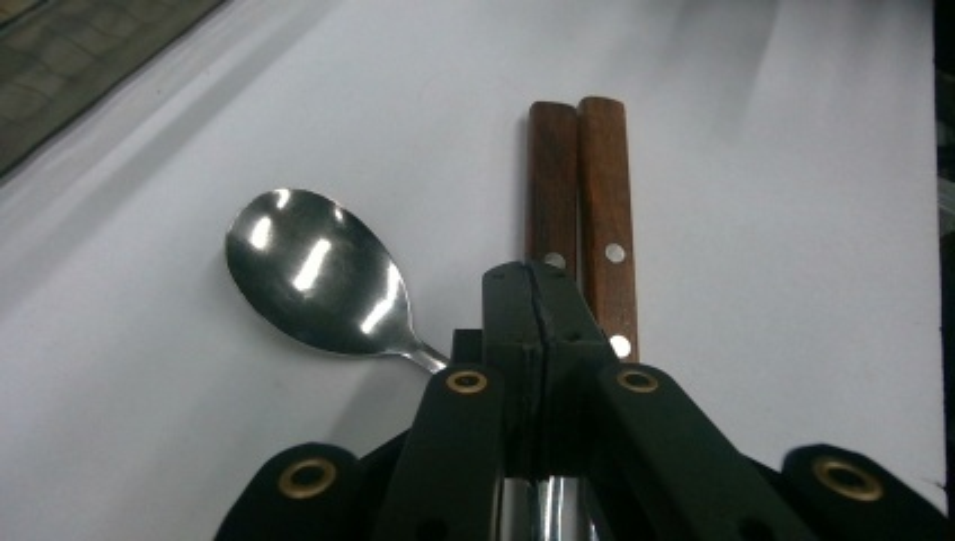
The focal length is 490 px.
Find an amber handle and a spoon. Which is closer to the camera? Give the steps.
Amber handle: pixel (604, 172), depth ≈ 15.0 cm
Spoon: pixel (314, 269), depth ≈ 12.0 cm
Comparison: 12.0 < 15.0
Answer: spoon
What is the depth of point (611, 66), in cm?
18.9
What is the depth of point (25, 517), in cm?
10.2
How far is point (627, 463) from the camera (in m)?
0.060
